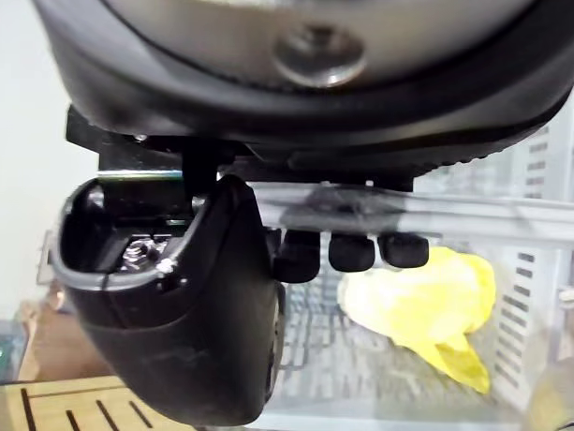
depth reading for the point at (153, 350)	2 inches
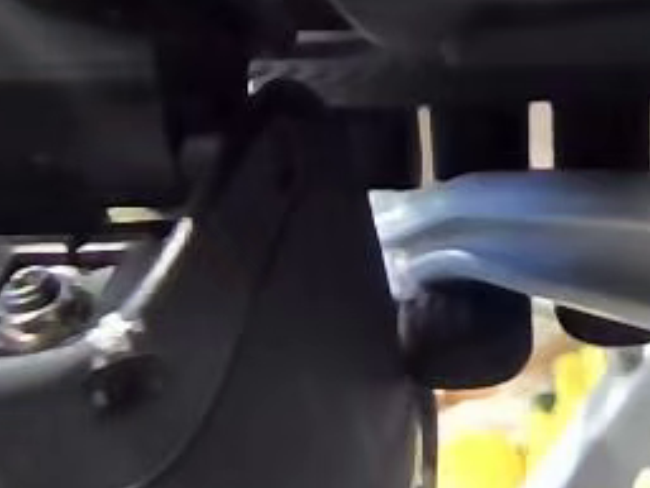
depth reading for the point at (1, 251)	3 inches
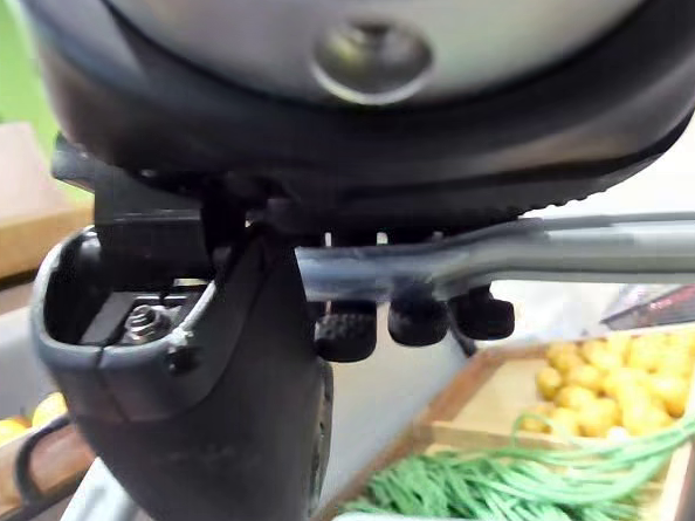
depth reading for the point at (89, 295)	3 inches
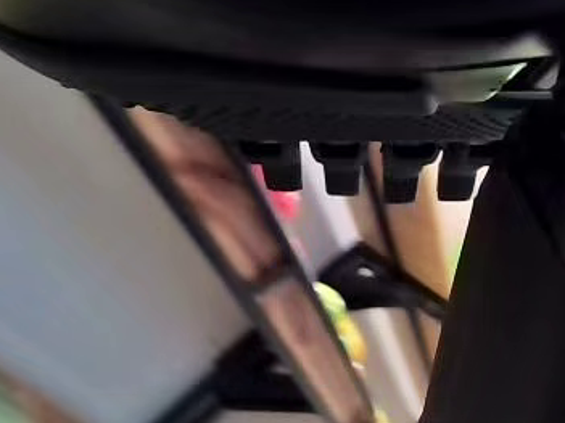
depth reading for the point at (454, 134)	3 inches
